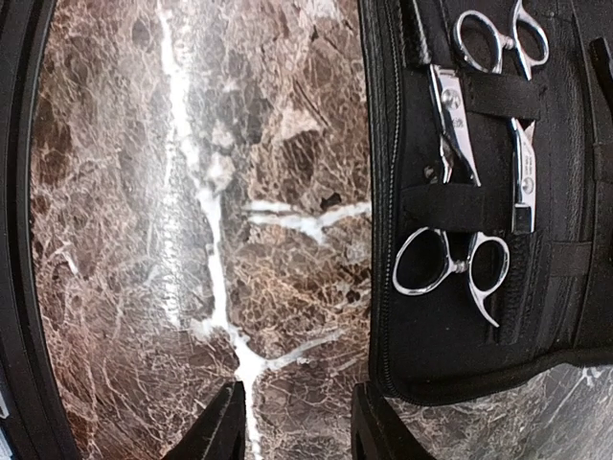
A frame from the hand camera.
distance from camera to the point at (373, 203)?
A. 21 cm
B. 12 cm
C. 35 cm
B

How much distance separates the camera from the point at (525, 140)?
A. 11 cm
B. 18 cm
A

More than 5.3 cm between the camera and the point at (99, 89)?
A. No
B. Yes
B

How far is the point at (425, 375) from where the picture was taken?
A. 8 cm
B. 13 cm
B

